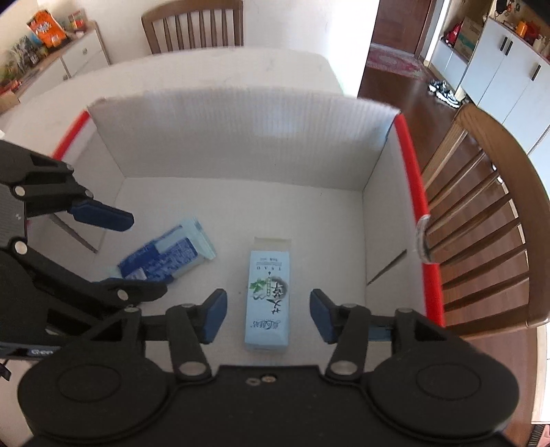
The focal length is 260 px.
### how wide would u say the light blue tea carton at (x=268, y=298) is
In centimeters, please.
The light blue tea carton at (x=268, y=298) is roughly 2.9 cm across.

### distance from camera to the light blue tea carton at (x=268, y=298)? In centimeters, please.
From the viewpoint of this photo, the light blue tea carton at (x=268, y=298) is 17.3 cm away.

